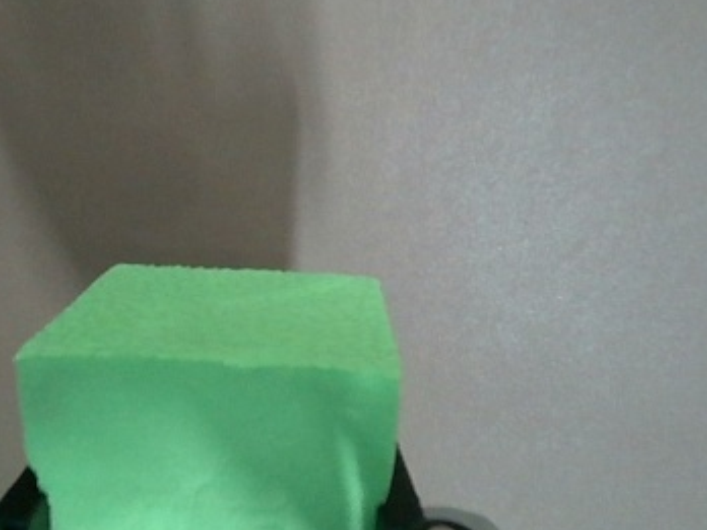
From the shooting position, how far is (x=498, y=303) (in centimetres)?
24.1

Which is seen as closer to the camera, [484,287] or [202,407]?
[202,407]

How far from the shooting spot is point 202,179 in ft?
0.725

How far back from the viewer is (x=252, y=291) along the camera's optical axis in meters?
0.162

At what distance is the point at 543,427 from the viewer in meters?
0.258

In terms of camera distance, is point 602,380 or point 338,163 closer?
point 338,163

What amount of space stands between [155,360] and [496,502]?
0.178 meters

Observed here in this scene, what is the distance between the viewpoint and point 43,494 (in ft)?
0.422

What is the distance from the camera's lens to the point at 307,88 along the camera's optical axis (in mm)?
213

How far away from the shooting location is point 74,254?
0.227m

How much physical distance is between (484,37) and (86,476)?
0.493 ft

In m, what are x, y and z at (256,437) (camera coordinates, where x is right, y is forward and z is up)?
(-0.015, 0.123, -0.026)

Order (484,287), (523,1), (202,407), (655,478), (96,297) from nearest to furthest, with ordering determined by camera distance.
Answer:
(202,407)
(96,297)
(523,1)
(484,287)
(655,478)

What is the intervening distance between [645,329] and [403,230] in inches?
3.13

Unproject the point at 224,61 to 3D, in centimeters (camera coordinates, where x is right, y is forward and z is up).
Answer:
(-3.5, 20.9, 5.5)

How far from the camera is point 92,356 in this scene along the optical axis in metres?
0.118

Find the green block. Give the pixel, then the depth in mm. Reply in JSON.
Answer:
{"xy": [206, 429], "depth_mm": 122}

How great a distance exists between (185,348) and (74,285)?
0.121 metres
